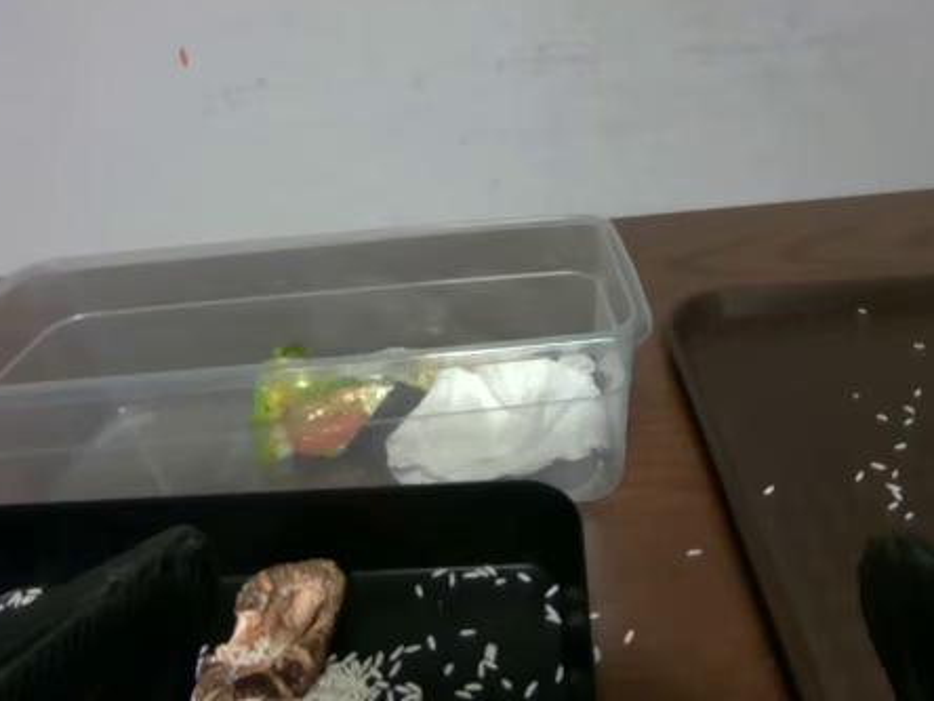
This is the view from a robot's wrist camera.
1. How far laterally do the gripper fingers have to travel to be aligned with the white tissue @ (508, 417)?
0.015 m to the left.
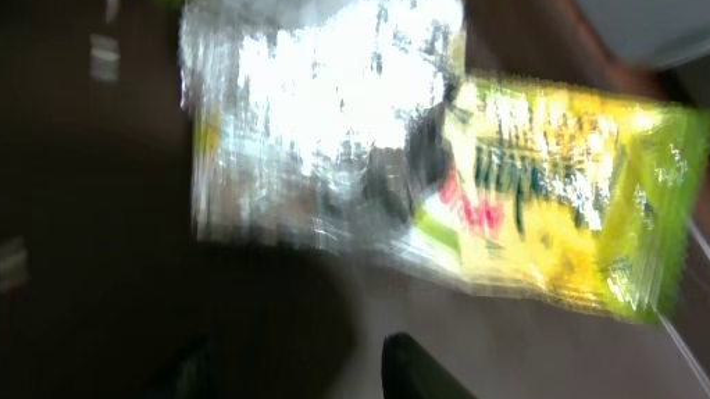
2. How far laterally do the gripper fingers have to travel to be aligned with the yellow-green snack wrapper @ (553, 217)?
0.067 m to the right.
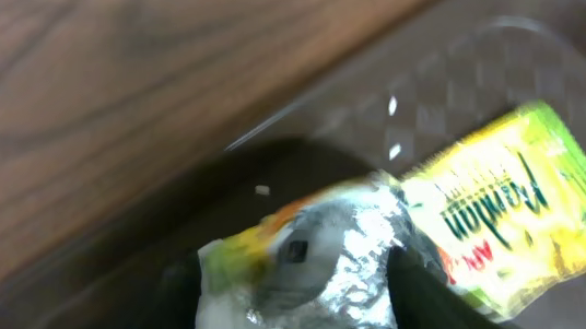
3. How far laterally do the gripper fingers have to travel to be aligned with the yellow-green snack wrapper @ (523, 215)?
0.082 m to the right.
